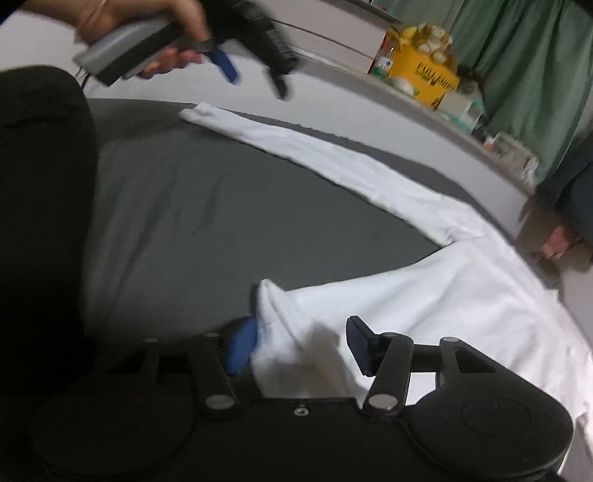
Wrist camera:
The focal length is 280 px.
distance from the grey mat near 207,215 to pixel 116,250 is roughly 3.3 inches
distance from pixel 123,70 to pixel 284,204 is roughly 8.0 inches
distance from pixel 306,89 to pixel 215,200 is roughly 14.5 inches
